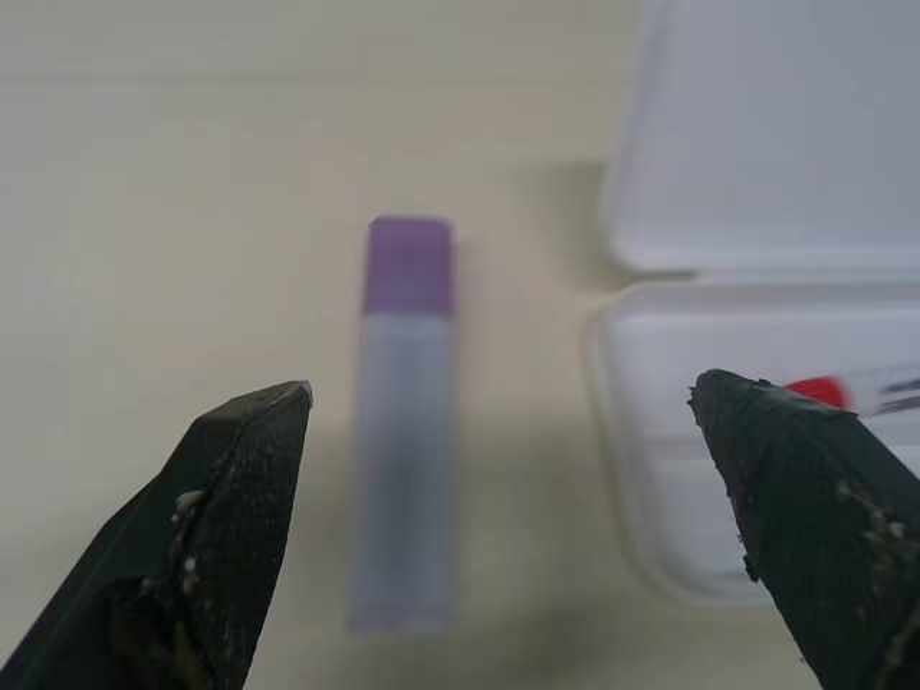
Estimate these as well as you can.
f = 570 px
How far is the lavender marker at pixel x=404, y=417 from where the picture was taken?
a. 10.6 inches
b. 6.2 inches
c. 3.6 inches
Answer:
b
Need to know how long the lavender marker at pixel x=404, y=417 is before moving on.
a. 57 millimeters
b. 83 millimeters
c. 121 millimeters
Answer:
c
